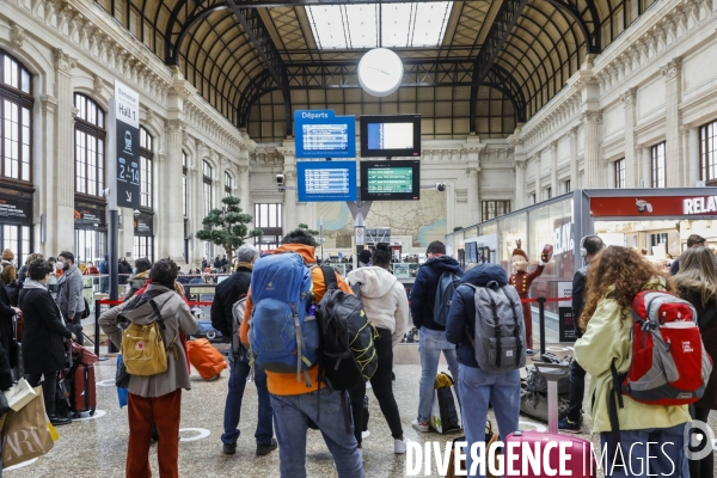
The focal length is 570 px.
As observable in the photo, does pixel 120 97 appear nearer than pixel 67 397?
No

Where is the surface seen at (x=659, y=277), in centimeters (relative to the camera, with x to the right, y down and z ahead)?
(144, 19, 271)

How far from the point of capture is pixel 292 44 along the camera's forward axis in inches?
1371

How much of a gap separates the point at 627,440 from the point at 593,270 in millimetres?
805

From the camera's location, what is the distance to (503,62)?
37781mm

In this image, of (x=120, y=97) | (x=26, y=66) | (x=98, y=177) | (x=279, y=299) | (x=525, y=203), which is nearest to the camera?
(x=279, y=299)

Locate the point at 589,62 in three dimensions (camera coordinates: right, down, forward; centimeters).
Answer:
(1040, -793, 2548)

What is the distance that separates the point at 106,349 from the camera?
9.59 m

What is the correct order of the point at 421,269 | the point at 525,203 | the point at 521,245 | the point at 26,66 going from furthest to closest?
the point at 525,203
the point at 26,66
the point at 521,245
the point at 421,269

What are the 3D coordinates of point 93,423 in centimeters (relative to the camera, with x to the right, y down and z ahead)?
(-253, 177, 542)

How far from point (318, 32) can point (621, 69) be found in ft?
55.1

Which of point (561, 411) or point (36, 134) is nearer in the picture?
point (561, 411)

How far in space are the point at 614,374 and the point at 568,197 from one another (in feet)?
21.2

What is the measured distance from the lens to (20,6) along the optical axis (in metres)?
14.9

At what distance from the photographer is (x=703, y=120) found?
17.2 metres

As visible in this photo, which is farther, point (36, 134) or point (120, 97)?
point (36, 134)

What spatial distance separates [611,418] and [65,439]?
14.7 feet

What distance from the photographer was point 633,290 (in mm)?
2613

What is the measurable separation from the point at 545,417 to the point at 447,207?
35.7m

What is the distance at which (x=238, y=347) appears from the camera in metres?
4.51

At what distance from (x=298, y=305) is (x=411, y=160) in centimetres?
973

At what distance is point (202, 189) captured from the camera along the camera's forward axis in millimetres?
31031

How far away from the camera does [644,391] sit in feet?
8.21
